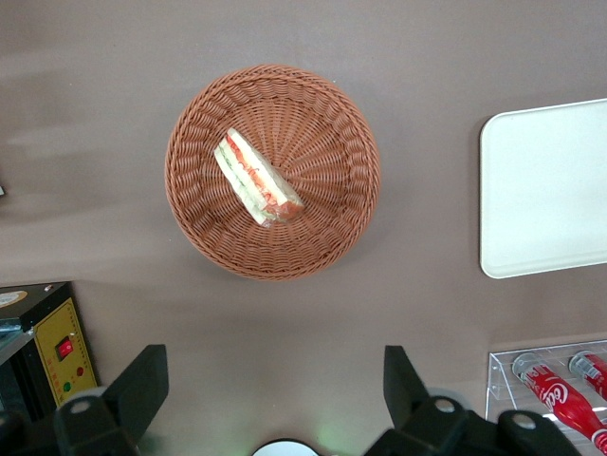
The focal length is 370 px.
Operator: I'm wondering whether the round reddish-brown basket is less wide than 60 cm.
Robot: Yes.
